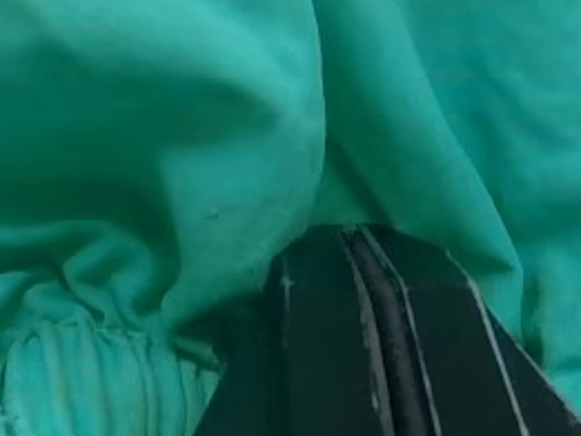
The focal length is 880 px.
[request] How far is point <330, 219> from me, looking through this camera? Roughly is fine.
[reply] Around 9cm.
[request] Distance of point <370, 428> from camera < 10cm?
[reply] yep
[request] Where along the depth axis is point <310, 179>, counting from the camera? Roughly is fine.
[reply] Depth: 8cm.
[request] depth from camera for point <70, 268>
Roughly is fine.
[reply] 9cm from the camera.
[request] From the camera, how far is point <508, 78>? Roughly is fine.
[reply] Roughly 9cm.
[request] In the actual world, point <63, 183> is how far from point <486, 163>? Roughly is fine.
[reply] Looks like 4cm.
